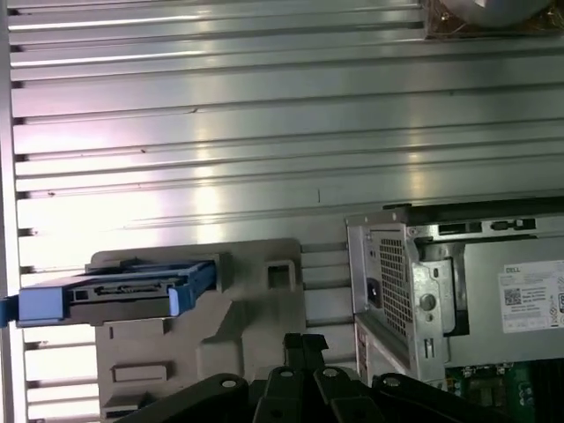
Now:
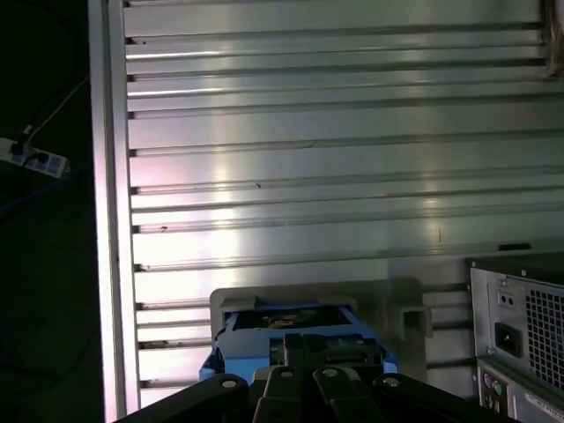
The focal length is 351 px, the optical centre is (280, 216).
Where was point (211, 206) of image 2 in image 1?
[96, 172]
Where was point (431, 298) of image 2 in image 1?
[310, 258]
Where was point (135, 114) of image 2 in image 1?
[21, 83]
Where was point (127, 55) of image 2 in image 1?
[10, 26]
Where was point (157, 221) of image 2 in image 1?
[42, 187]
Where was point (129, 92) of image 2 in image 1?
[12, 63]
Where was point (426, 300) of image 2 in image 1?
[305, 260]
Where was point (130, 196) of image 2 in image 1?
[15, 163]
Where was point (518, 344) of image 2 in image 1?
[378, 295]
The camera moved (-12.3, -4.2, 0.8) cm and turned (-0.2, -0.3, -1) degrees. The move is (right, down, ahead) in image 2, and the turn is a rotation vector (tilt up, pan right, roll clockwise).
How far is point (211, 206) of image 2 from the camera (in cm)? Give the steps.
In image 1: (96, 172)
Lens distortion: small
Corrected for the turn = (96, 172) rotated by (0.2, 0.3, 1) degrees = (99, 168)
Shift in x = 99 - 211 = -112 px
Pixels from centre = 99 - 280 = -181 px
Depth = (focal length * move right - pixels from centre * move ahead) / shift = (351 * (-12.3) - (-181) * 0.8) / (-112) = (-4317.3 - (-144.8)) / (-112) = -4172.5 / (-112) = 37.3 cm
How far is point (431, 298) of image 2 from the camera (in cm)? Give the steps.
In image 1: (310, 258)
Lens distortion: small
Corrected for the turn = (310, 258) rotated by (0.2, 0.3, 1) degrees = (311, 257)
Shift in x = 311 - 431 = -120 px
Pixels from centre = 311 - 280 = 31 px
Depth = (focal length * move right - pixels from centre * move ahead) / shift = (351 * (-12.3) - 31 * 0.8) / (-120) = (-4317.3 - 24.8) / (-120) = -4342.1 / (-120) = 36.2 cm
